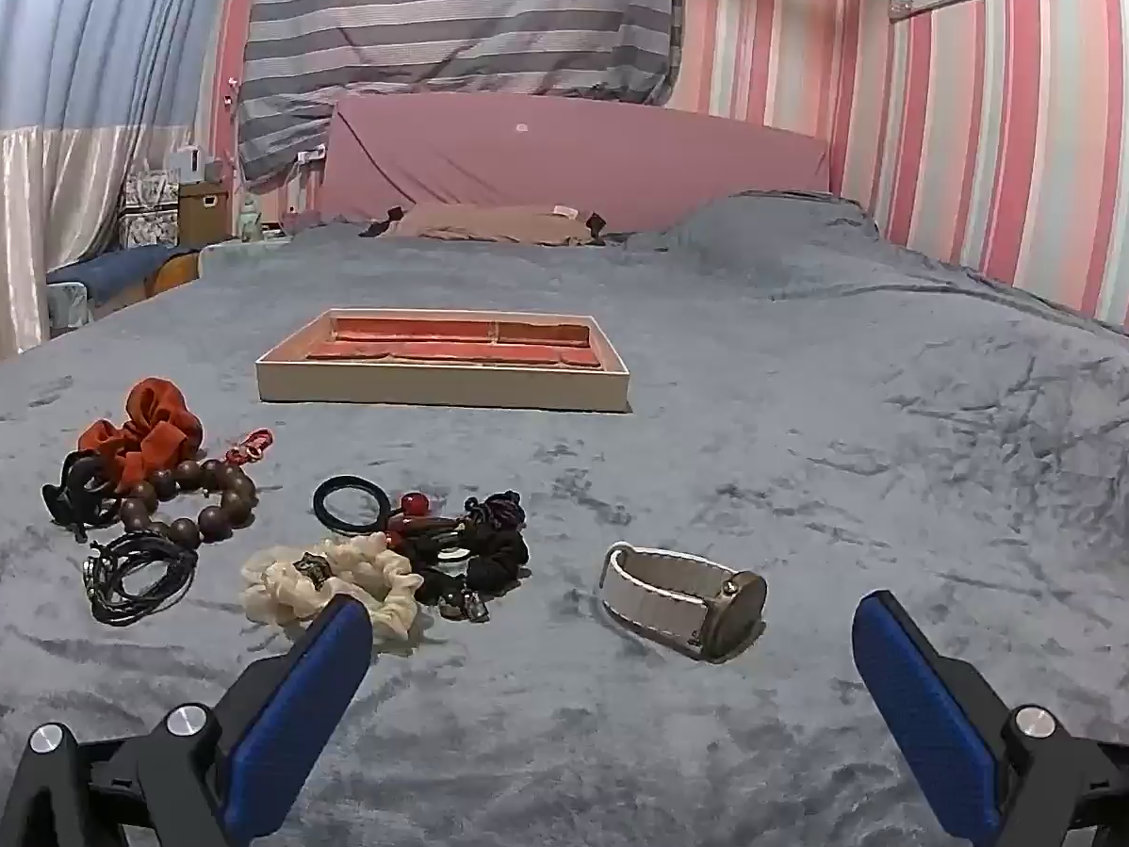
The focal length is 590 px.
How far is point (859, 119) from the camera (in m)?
1.879
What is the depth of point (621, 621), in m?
0.268
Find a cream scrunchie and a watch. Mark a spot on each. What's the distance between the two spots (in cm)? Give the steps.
Cream scrunchie: at (373, 574), depth ≈ 24.4 cm
Watch: at (688, 603), depth ≈ 25.2 cm
Gap in the image plane ≈ 14.2 cm
Depth gap = 25.2 - 24.4 = 0.8 cm
Straight-line distance = √(gap in the image plane² + depth gap²) = √(14.2² + 0.8²) = 14.2 cm
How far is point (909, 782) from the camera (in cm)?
18.0
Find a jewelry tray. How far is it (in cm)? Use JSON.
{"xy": [373, 344], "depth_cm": 63.6}
